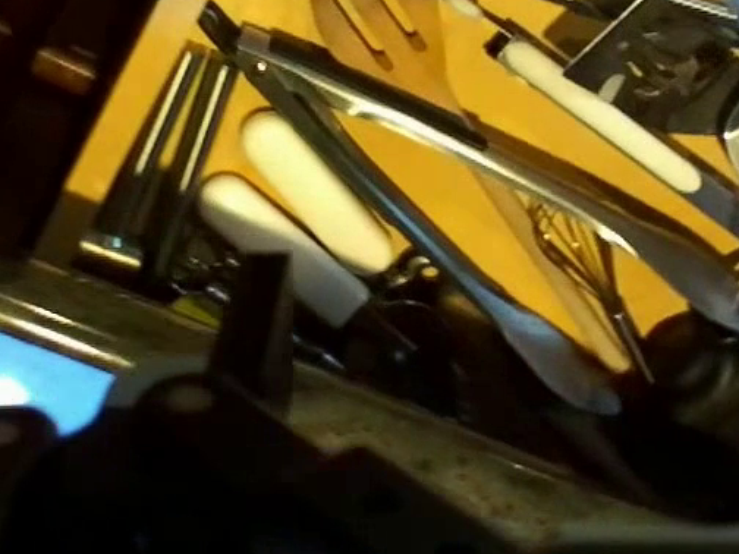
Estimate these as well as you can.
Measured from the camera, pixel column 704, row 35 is 49.7 centimetres away.
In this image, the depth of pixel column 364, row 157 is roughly 54.0 centimetres.
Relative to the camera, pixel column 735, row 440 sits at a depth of 60.6 centimetres.
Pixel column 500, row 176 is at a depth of 51.1 centimetres.
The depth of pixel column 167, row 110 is 51.0 centimetres.
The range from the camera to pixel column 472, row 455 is 47.0 centimetres.
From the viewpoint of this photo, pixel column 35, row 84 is 55.3 centimetres away.
